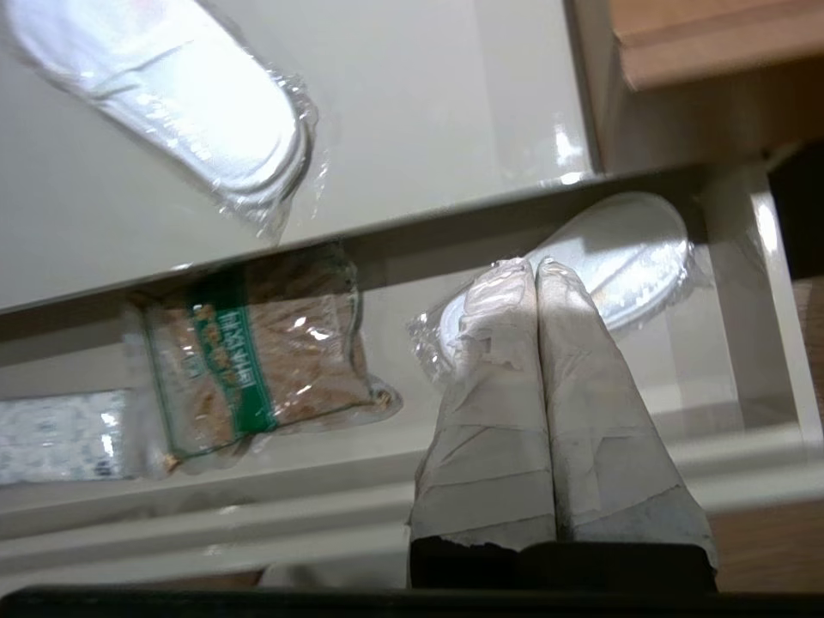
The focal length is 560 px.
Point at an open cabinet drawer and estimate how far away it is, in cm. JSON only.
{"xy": [757, 258], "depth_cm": 44.4}
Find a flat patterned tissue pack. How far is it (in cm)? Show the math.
Pixel: (54, 437)
Opposite edges: (50, 395), (56, 482)
Apparent size = sqrt((56 - 50)**2 + (482 - 395)**2) = 87 px
Actual size ~ 10.0 cm
Distance = focal length * actual size / apparent size = 560 * 10.0 / 87 = 64.4 cm
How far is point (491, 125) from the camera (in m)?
0.40
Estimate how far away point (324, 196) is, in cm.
41.5
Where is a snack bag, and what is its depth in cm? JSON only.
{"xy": [255, 343], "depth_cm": 58.9}
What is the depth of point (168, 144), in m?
0.40
